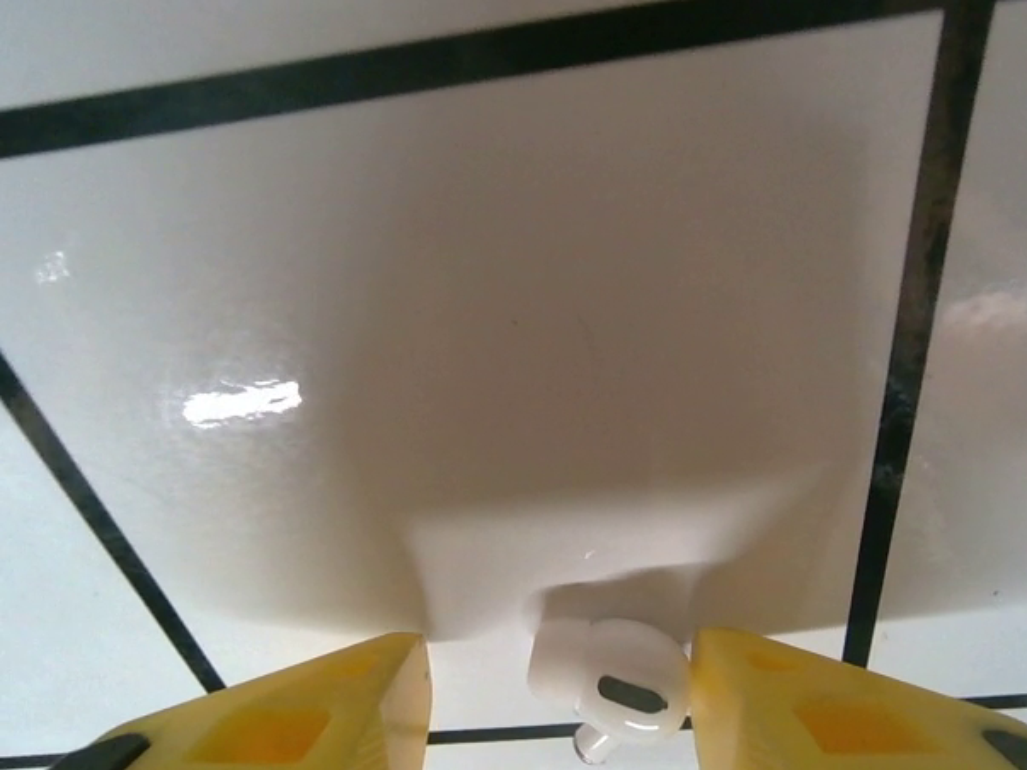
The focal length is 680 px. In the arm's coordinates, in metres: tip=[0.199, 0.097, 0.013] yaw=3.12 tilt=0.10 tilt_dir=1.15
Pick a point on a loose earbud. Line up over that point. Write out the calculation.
Loose earbud: at (617, 678)
Spot straight below the gripper: (559, 664)
Offset right in the image ≈ 0.007 m
Offset up in the image ≈ 0.003 m
Image right, in the arm's axes = (cos(yaw), sin(yaw)) = (cos(3.12), sin(3.12)) = (-1.000, 0.022)
Image up, in the arm's axes = (-sin(yaw), cos(yaw)) = (-0.022, -1.000)
Move = offset right × image right + offset up × image up = 0.007 × (-1.000, 0.022) + 0.003 × (-0.022, -1.000) = (-0.007, -0.003) m
Goal = tip + move = (0.199, 0.097) + (-0.007, -0.003) = (0.192, 0.094) m
Length of the move = √((-0.007)² + (-0.003)²) = 0.008 m
Already lined up (within 0.02 m)? 0.008 < 0.02, so yes
